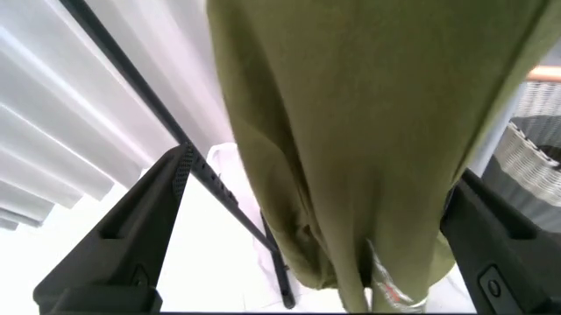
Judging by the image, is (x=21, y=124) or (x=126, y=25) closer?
(x=126, y=25)

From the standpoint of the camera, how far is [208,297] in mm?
1127

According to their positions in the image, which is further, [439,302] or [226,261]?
[226,261]

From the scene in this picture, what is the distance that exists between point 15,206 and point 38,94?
28.35 inches

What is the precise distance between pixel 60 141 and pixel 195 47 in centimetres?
68.7

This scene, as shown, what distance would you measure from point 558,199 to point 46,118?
164.5cm

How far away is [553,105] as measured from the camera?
828 millimetres

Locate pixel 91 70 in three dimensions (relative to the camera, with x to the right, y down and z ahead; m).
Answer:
(-0.649, -0.307, 0.981)

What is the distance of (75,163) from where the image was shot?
50.05 inches

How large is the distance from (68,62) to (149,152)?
1.775ft

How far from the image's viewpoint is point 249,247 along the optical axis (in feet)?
3.911

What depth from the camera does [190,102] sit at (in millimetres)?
1226

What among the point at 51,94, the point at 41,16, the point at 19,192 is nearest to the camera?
the point at 41,16

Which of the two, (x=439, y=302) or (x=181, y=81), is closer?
(x=439, y=302)

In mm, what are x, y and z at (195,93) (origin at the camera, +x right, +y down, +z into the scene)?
(-346, -275, 1193)

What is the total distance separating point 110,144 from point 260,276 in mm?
880

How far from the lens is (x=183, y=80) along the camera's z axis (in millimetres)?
1127

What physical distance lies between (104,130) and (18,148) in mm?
313

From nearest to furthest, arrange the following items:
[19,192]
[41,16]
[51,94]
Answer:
[41,16] < [51,94] < [19,192]

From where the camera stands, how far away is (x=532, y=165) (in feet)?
2.329

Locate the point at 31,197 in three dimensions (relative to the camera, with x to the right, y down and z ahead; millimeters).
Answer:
(-1199, 188, 1367)

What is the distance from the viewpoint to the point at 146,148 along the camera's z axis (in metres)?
1.357

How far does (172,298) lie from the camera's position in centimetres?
115.7
